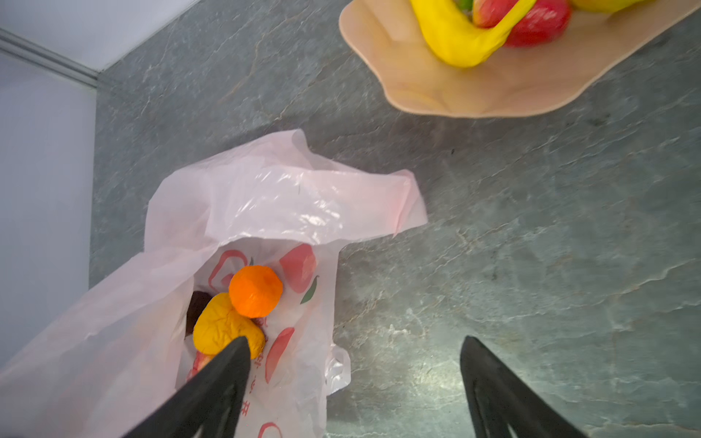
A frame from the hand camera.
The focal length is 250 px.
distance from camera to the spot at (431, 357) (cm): 23.4
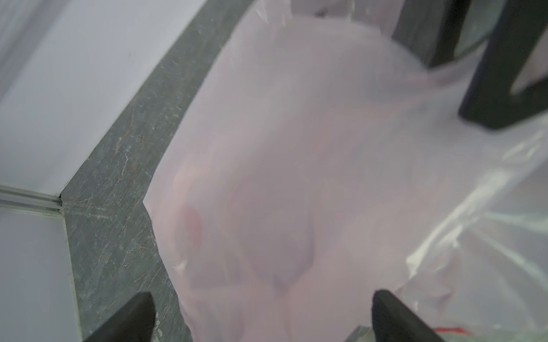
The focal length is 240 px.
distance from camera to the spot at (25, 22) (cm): 37.3
